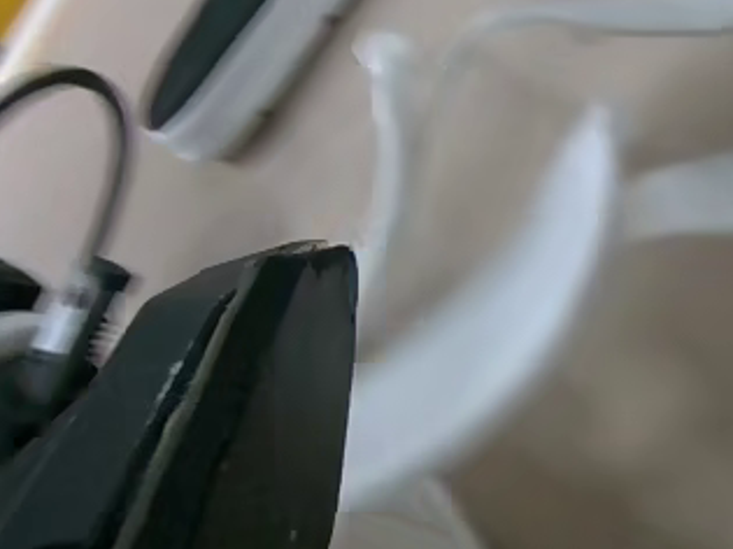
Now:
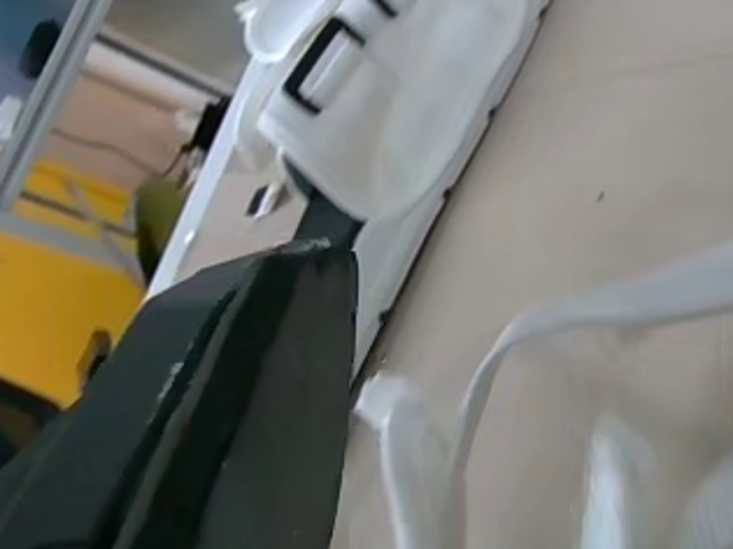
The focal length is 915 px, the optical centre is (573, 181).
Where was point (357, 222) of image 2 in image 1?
out of view
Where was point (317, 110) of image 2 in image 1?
out of view
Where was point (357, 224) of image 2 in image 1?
out of view
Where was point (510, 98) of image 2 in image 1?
out of view
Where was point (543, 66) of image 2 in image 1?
out of view
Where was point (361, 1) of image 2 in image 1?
out of view
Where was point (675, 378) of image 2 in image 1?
[606, 92]
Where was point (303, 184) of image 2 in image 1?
out of view
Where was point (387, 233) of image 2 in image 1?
out of view
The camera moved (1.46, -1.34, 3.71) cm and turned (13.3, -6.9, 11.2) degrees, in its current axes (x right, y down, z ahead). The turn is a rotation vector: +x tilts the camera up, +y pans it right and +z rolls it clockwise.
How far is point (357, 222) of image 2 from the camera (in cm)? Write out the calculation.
Same point in image 1: out of view, so can't triangulate
Depth ≈ 31.9 cm
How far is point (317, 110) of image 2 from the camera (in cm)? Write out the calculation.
Same point in image 1: out of view, so can't triangulate
Depth ≈ 30.4 cm
